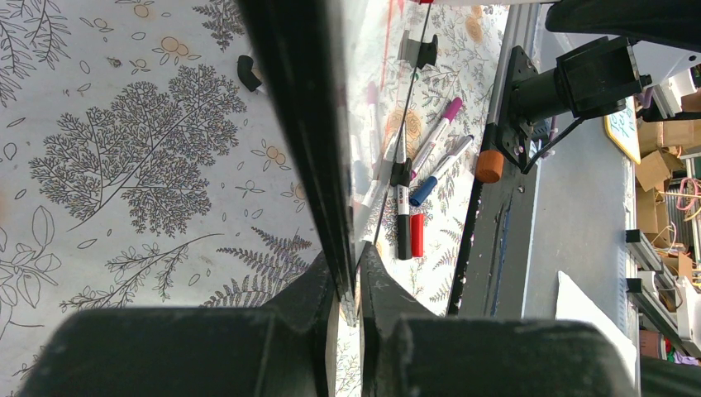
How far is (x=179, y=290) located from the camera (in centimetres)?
21.3

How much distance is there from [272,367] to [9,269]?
8.11 inches

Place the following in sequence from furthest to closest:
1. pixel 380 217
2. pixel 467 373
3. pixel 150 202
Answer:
pixel 380 217 > pixel 150 202 > pixel 467 373

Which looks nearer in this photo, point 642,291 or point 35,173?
point 35,173

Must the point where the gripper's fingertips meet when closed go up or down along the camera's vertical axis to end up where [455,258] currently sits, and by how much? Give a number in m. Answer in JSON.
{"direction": "down", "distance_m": 0.041}

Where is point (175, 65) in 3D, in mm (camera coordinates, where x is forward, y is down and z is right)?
(231, -90, -116)

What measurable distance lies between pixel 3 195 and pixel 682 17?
313mm

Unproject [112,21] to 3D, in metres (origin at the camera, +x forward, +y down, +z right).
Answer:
(0.212, -0.109, -0.145)

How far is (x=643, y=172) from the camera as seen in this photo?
274.3 centimetres

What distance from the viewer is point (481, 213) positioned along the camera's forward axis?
0.423m

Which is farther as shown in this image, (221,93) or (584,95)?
(584,95)

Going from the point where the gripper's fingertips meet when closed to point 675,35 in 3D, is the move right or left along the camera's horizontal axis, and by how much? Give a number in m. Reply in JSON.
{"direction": "right", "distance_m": 0.137}

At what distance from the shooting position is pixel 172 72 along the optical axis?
0.230 meters

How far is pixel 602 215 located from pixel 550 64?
0.304 meters

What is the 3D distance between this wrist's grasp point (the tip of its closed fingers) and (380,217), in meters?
0.173

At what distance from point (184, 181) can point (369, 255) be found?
0.156 meters

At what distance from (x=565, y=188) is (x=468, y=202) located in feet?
0.916

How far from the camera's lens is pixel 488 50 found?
0.504 m

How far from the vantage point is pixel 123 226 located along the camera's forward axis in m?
0.200

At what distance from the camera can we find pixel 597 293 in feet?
1.973

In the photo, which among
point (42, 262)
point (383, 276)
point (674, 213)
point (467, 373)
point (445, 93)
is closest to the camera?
point (467, 373)

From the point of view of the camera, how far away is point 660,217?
114.91 inches

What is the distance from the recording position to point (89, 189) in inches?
7.59

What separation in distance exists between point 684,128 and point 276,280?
11.528 feet

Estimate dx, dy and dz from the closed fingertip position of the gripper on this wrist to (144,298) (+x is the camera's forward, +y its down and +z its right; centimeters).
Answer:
(5.1, 3.6, -11.6)

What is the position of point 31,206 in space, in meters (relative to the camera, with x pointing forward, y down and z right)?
(0.177, 0.002, -0.162)

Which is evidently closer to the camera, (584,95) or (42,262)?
(42,262)
